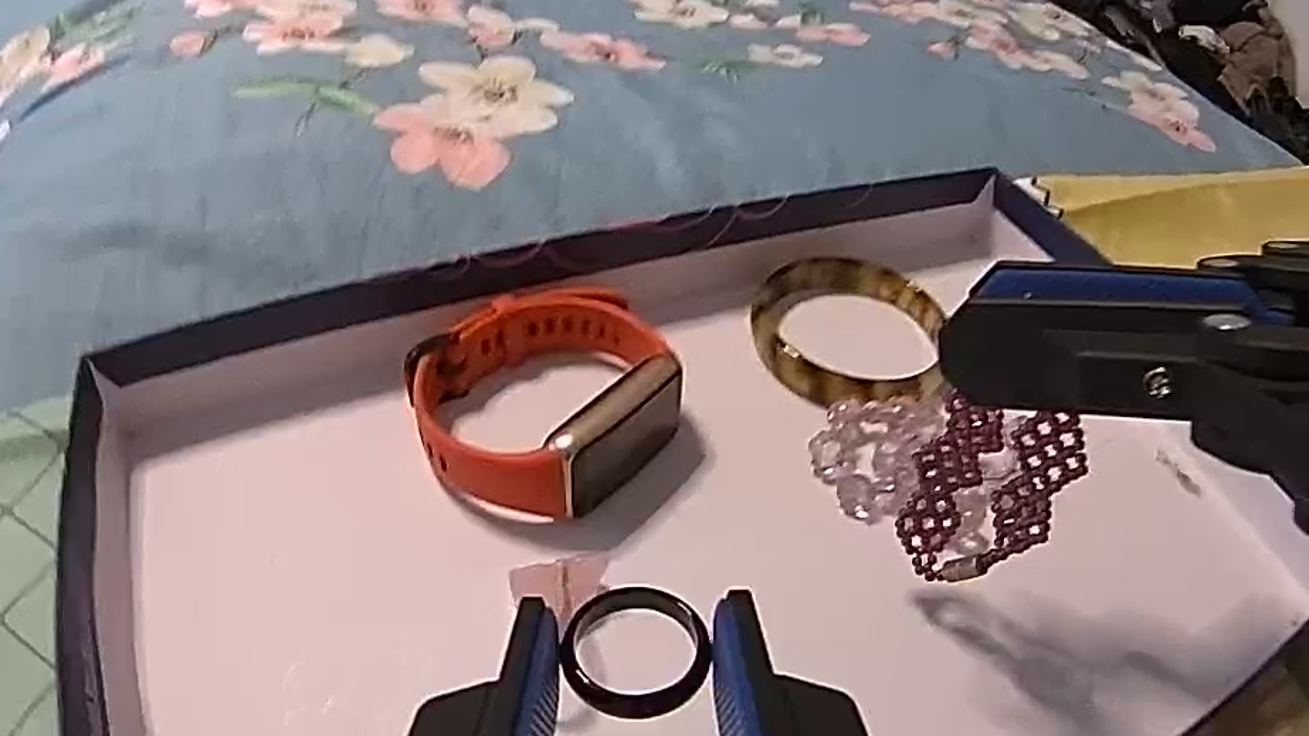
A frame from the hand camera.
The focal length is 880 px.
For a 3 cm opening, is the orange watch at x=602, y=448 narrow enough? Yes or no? no
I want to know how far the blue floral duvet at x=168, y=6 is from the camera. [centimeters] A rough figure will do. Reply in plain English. I'd estimate 56 cm.
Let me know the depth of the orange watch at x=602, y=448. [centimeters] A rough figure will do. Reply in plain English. It's roughly 19 cm from the lens.
